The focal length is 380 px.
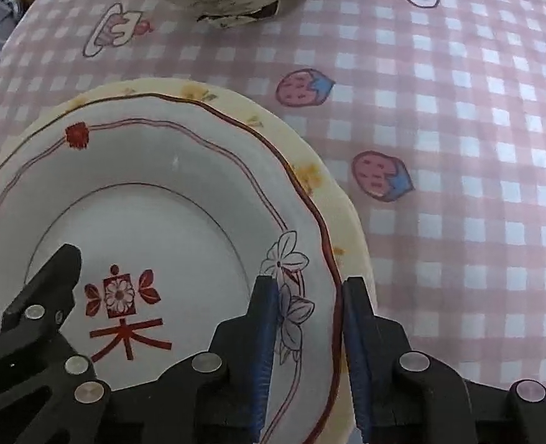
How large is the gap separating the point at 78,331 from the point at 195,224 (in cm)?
7.3

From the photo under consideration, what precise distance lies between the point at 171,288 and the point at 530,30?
29.0cm

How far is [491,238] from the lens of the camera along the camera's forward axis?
0.172m

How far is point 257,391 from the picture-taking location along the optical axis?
74 millimetres

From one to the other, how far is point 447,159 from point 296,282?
11.8cm

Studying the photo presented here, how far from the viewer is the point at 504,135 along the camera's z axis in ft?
0.614

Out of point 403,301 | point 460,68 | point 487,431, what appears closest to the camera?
point 487,431

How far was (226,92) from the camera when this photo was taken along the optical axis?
148mm

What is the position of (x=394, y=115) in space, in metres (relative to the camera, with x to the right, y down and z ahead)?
(0.066, -0.058, 0.196)

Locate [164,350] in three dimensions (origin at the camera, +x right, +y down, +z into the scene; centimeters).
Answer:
(-4.3, 5.0, 14.0)

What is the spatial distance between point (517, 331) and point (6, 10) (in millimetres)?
1015

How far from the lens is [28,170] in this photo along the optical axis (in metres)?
0.145

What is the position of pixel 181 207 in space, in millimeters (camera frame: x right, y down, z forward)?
(-37, -6, 153)

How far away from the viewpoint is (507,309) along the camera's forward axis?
16.1 cm

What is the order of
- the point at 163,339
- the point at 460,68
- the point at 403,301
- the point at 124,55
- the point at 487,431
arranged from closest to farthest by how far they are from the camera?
the point at 487,431 < the point at 163,339 < the point at 403,301 < the point at 460,68 < the point at 124,55

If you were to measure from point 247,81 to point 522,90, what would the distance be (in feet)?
0.569

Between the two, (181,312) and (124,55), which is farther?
(124,55)

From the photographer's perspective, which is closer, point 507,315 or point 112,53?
point 507,315

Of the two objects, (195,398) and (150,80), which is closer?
(195,398)

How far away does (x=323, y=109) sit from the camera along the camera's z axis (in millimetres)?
200

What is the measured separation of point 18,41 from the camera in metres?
0.246

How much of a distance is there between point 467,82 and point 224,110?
0.503 ft

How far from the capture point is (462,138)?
7.44 inches
